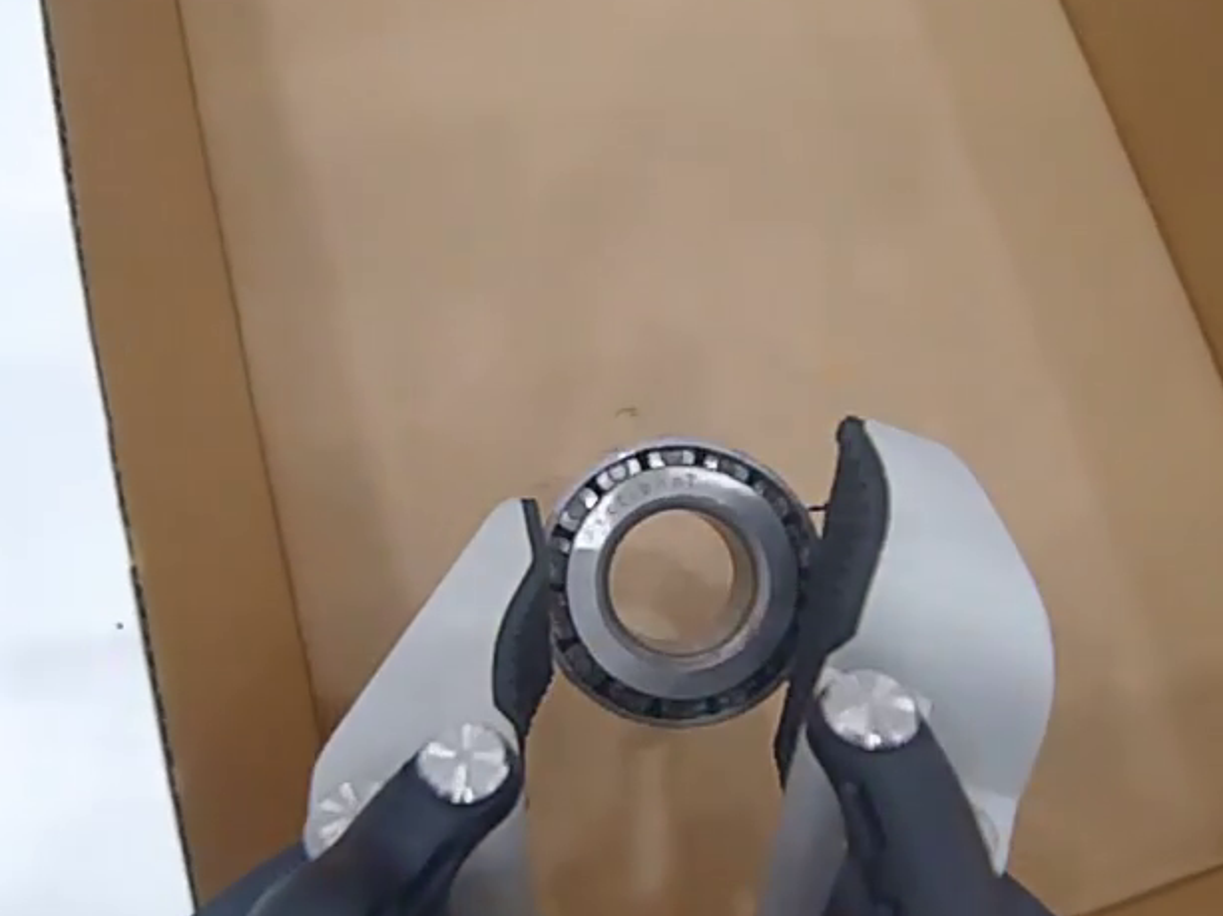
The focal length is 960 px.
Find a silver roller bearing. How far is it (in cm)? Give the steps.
Pixel: (706, 678)
Edges: (647, 723), (698, 443)
Size in pixels = sqrt((698 - 647)**2 + (723 - 443)**2) = 285 px
True size ~ 3.8 cm
Distance = focal length * true size / size in pixels = 960 * 3.8 / 285 = 12.8 cm
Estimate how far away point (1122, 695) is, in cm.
18.4
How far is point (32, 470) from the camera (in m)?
0.20
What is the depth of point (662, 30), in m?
0.21
